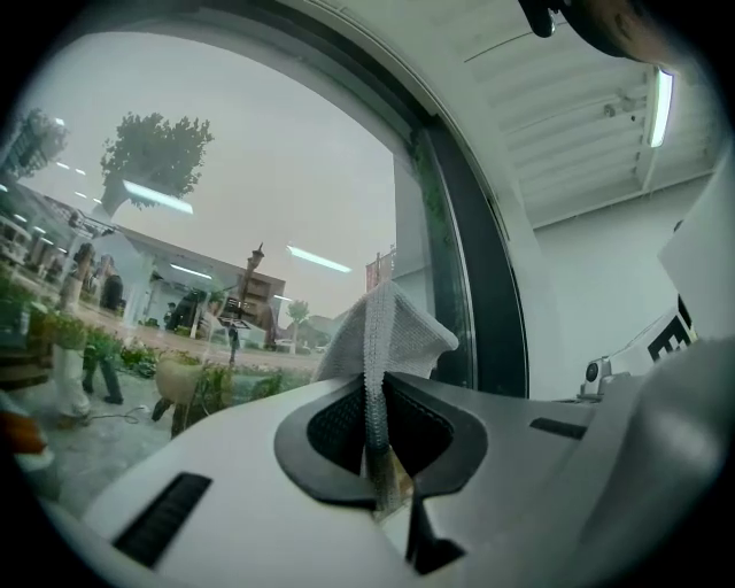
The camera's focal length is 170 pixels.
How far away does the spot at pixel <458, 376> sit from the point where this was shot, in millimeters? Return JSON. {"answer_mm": 416}
